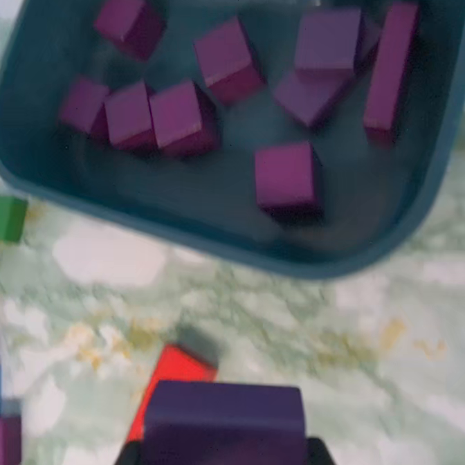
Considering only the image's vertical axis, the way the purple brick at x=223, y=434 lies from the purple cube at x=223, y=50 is down.
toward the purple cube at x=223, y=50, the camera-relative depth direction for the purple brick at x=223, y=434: farther
